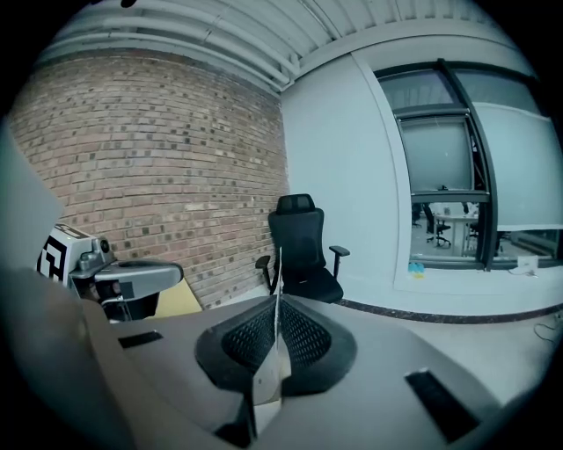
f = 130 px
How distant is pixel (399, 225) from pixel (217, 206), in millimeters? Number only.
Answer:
1386
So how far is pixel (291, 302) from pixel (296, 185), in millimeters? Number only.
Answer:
1454
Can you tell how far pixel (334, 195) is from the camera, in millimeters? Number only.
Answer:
1159
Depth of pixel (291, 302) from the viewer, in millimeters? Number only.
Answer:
90
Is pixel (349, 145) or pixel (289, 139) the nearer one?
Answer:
pixel (349, 145)
